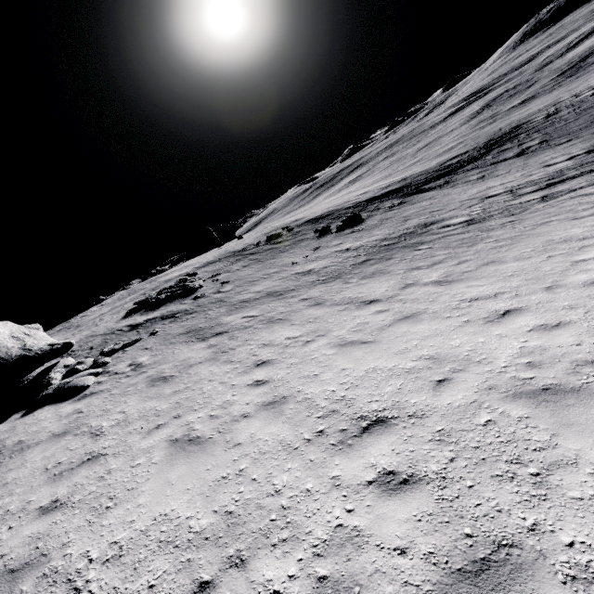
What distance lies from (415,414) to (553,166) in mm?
21872

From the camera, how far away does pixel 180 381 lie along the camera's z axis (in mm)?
8562

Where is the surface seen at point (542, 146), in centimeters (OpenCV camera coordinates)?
(1848, -1135, 2236)

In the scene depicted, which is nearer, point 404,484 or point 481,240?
point 404,484

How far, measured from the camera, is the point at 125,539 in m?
4.05

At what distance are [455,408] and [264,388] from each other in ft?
13.0

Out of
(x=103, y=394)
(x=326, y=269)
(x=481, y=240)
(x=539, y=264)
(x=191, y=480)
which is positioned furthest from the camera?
(x=326, y=269)

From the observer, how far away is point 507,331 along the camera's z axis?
18.9 ft

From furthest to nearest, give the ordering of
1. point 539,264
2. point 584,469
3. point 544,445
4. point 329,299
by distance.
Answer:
point 329,299 → point 539,264 → point 544,445 → point 584,469

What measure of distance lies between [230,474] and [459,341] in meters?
4.91

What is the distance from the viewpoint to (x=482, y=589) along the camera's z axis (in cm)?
236

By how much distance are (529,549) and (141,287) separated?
126 ft

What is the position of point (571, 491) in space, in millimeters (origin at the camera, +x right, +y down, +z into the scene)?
(2581, 1830, 2795)

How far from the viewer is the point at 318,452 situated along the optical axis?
4414 millimetres

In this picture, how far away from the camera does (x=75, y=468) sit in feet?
20.1

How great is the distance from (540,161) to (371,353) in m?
22.6

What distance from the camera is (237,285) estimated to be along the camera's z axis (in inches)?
744

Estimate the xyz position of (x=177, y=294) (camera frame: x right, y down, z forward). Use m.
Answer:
(-8.21, -0.16, 20.44)

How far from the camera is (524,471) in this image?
3127mm

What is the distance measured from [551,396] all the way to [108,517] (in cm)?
662

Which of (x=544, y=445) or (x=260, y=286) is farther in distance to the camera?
(x=260, y=286)

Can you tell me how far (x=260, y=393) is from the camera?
6.64 metres

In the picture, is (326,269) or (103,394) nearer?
(103,394)
